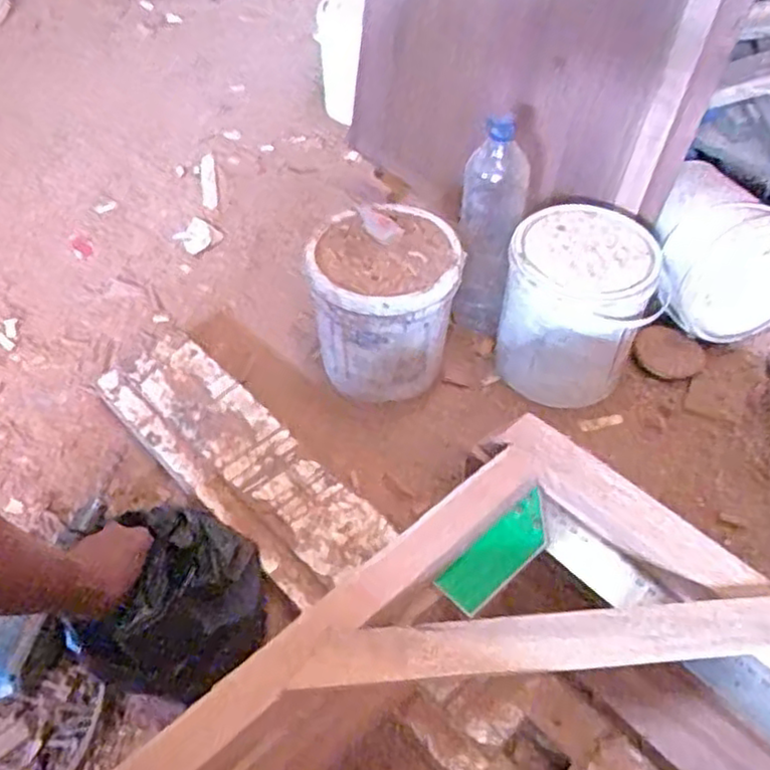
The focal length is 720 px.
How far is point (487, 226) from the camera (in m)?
0.87
